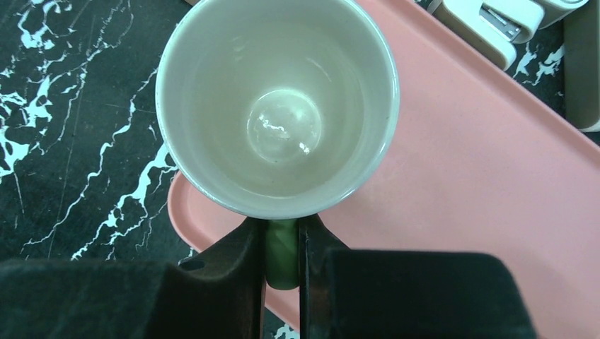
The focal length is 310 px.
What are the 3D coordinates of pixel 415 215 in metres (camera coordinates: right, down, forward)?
(0.080, 0.030, 0.213)

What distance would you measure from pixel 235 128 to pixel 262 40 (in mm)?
37

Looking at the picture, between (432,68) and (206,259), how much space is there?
0.20 metres

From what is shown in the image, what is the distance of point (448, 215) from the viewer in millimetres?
212

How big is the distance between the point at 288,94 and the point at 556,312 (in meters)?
0.24

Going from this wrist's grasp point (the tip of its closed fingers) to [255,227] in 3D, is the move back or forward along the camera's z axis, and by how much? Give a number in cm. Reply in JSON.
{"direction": "back", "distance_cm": 4.3}

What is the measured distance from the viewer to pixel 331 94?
129 millimetres

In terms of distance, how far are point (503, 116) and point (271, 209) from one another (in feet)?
0.62

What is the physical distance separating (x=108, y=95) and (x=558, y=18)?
30.9 centimetres

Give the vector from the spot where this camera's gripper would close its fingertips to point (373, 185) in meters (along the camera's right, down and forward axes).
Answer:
(0.058, -0.009, 0.065)

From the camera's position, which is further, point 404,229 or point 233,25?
point 404,229

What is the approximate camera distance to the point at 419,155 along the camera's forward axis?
21.2cm

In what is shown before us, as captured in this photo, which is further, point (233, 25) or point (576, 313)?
point (576, 313)

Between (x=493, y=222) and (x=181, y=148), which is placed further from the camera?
(x=493, y=222)

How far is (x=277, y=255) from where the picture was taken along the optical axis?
0.12 metres

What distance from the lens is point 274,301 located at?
21.3 centimetres

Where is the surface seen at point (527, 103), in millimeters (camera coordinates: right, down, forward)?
(151, -46, 202)

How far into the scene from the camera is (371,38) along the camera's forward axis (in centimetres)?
10.2

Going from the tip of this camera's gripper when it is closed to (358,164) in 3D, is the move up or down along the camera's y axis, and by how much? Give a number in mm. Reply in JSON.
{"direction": "up", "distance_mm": 21}

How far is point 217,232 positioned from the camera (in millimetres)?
219

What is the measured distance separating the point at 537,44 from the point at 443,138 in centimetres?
9.3

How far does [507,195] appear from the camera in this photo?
21.0cm

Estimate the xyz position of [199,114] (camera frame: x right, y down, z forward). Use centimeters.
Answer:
(-3.8, -2.2, 11.5)

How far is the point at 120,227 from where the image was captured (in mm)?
224

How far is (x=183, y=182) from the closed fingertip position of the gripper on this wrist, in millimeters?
99
